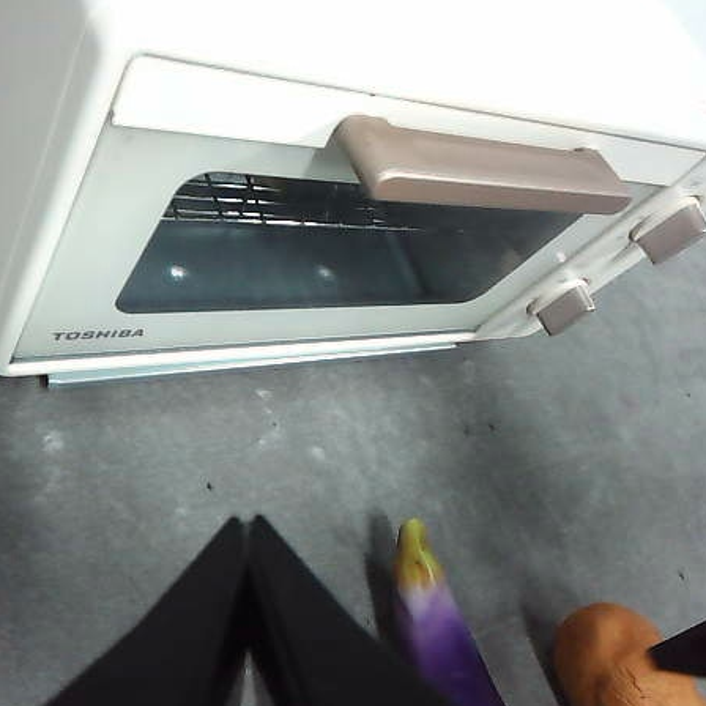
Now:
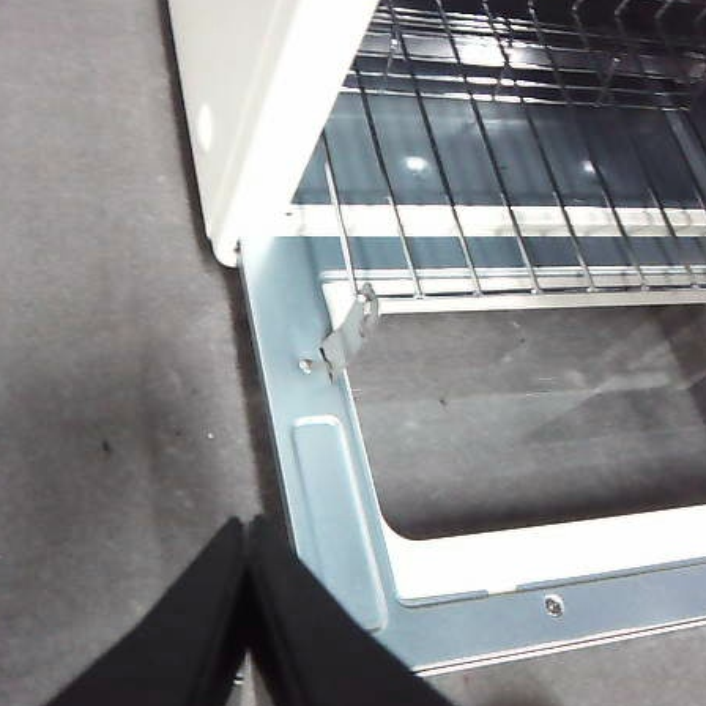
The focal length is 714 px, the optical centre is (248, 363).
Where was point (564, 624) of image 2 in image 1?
hidden
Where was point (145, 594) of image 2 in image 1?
out of view
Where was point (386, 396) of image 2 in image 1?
[159, 485]
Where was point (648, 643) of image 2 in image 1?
hidden
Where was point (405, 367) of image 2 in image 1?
[175, 457]
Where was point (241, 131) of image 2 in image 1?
[13, 269]
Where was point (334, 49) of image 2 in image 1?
[92, 220]
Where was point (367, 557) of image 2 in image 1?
hidden
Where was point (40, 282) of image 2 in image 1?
out of view
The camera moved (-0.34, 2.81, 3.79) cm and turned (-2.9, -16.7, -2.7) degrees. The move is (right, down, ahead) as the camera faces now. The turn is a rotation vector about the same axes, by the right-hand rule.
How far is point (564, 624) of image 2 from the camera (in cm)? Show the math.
In image 1: hidden, so can't triangulate
Depth ≈ 23.8 cm
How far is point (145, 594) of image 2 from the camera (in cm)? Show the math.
In image 1: out of view, so can't triangulate
Depth ≈ 25.4 cm
